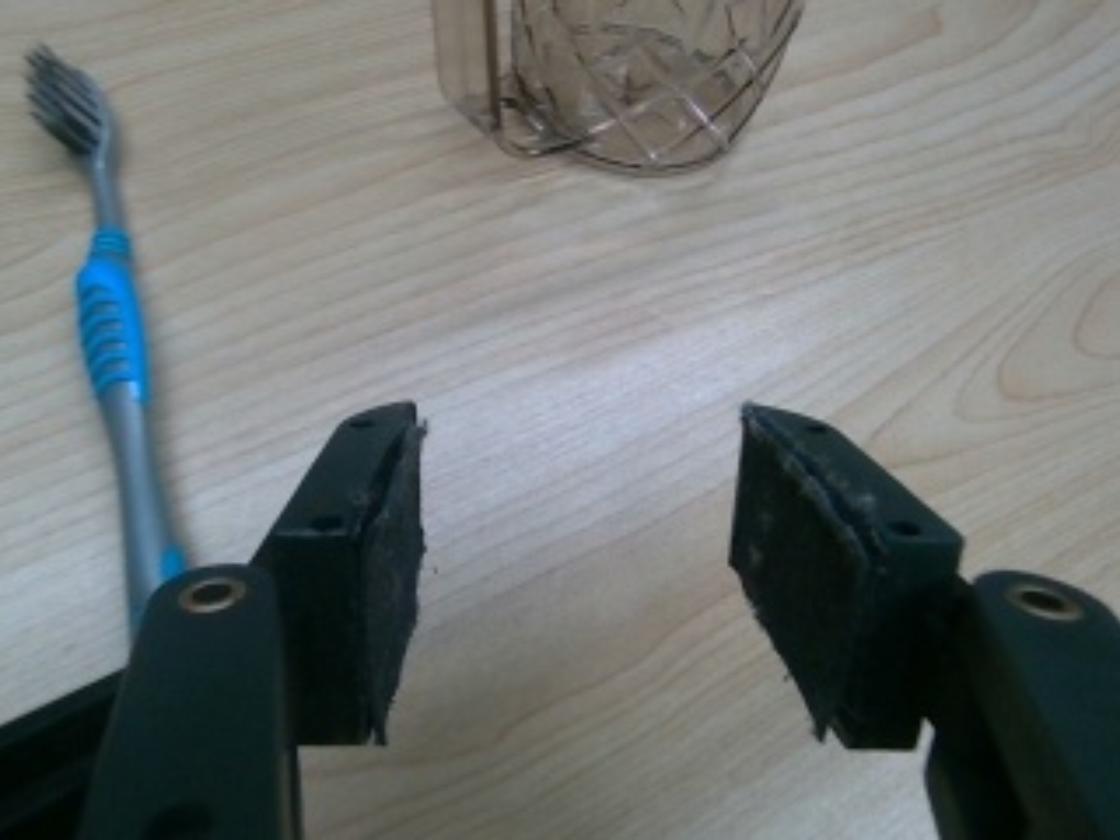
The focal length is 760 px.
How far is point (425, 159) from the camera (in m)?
0.200
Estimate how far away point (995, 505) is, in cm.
16.4
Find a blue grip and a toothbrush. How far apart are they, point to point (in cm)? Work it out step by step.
Blue grip: pixel (113, 337), depth ≈ 14.8 cm
Toothbrush: pixel (71, 113), depth ≈ 17.5 cm
Gap in the image plane ≈ 6.0 cm
Depth gap = 17.5 − 14.8 = 2.7 cm
Straight-line distance = √(gap in the image plane² + depth gap²) = √(6.0² + 2.7²) = 6.6 cm
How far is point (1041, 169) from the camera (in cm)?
22.5
